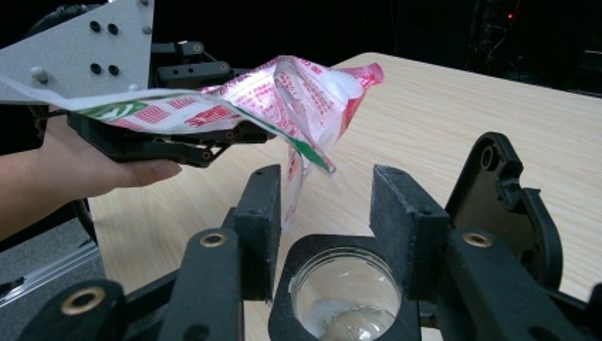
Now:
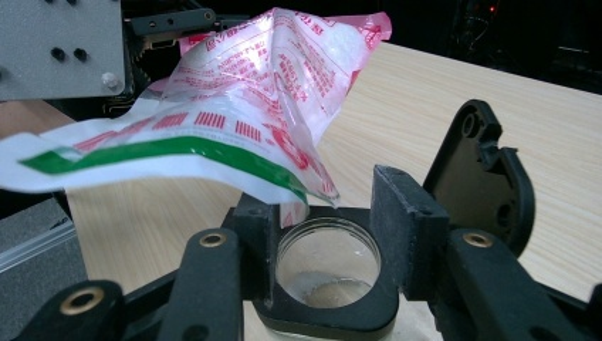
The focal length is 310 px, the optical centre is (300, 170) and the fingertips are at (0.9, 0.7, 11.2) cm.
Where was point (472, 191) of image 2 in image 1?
[493, 228]
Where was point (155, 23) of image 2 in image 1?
[178, 71]
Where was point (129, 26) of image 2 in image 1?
[156, 72]
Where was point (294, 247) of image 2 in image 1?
[314, 276]
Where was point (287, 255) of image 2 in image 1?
[306, 284]
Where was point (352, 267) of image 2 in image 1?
[372, 295]
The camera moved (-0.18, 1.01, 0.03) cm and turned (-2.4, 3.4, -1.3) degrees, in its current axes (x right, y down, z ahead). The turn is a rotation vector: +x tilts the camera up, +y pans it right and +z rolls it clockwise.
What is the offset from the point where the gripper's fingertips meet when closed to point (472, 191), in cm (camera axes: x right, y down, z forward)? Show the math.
Match in image 1: (493, 228)
Lens distortion: small
With the camera's turn undone = (493, 228) rotated by (2.4, -3.4, 1.3) degrees = (466, 217)
Disparity in y = 217 - 191 = 26 px
Pixels from centre = 217 - 170 = 47 px
Depth = (focal length * move down - pixels from centre * move ahead) / disparity = (310 * 1.01 - 47 * 0.03) / 26 = (313.1 - 1.41) / 26 = 311.69 / 26 = 12.0 cm
Right of the camera = (x - centre x) * depth / focal length = (472 - 300) * 12.0 / 310 = 6.7 cm
Down from the camera = (y - centre y) * depth / focal length = (191 - 170) * 12.0 / 310 = 0.8 cm
Offset = (right, down, depth) - fingertips = (6.7, 0.8, 12.0) - (0.9, 0.7, 11.2) = (5.8, 0.1, 0.8) cm
Would the fingertips close on that exact spot? no
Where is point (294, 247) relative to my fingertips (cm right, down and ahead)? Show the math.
Match in image 1: (314, 276)
Lens distortion: small
With the camera's turn undone = (314, 276) rotated by (2.4, -3.4, 1.3) degrees = (293, 262)
Disparity in y = 262 - 247 = 15 px
Pixels from centre = 262 - 170 = 92 px
Depth = (focal length * move down - pixels from centre * move ahead) / disparity = (310 * 1.01 - 92 * 0.03) / 15 = (313.1 - 2.76) / 15 = 310.34 / 15 = 20.7 cm
Right of the camera = (x - centre x) * depth / focal length = (294 - 300) * 20.7 / 310 = -0.4 cm
Down from the camera = (y - centre y) * depth / focal length = (247 - 170) * 20.7 / 310 = 5.1 cm
Offset = (right, down, depth) - fingertips = (-0.4, 5.1, 20.7) - (0.9, 0.7, 11.2) = (-1.3, 4.4, 9.5) cm
Would the fingertips close on that exact spot? no
